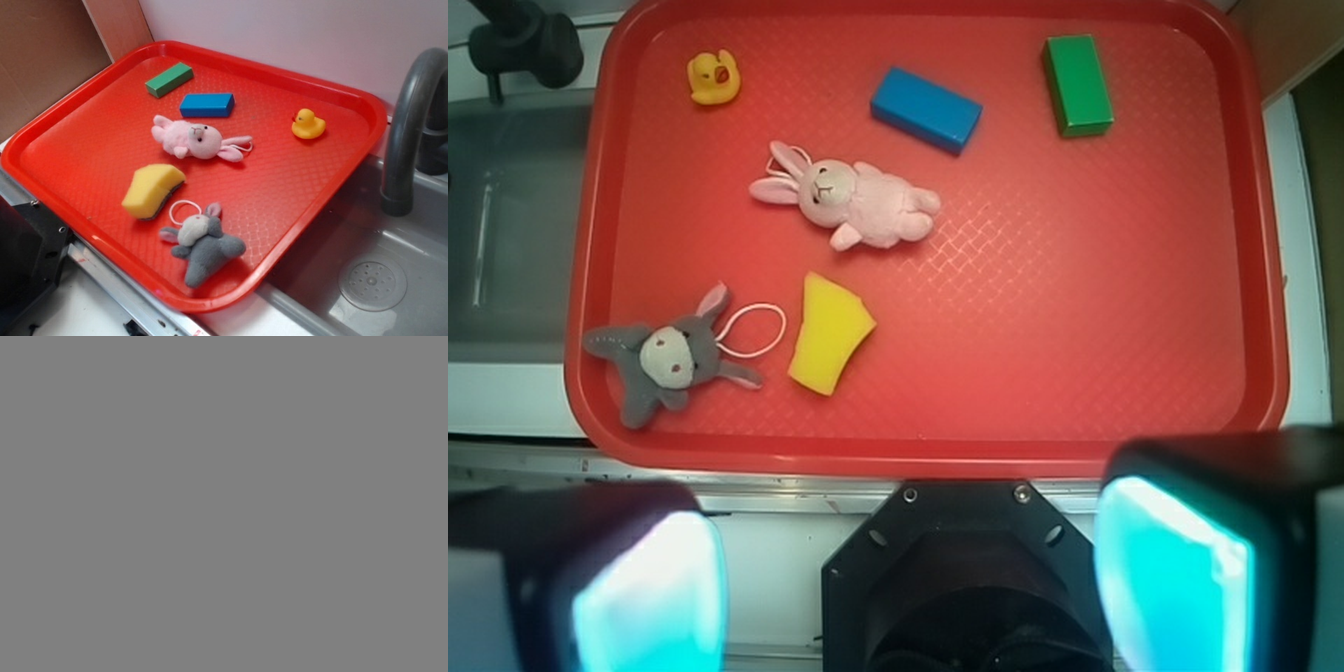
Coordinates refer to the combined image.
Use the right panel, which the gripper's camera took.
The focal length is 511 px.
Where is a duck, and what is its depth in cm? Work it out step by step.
Pixel: (712, 79)
Opposite edges: (710, 53), (718, 104)
Size in pixels = sqrt((718 - 710)^2 + (104 - 53)^2) = 52 px
Actual size ≈ 3.1 cm
Depth = focal length * actual size / size in pixels = 511 * 3.1 / 52 = 30.5 cm
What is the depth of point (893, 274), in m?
0.288
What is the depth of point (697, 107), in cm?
30.2
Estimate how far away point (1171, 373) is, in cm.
28.5
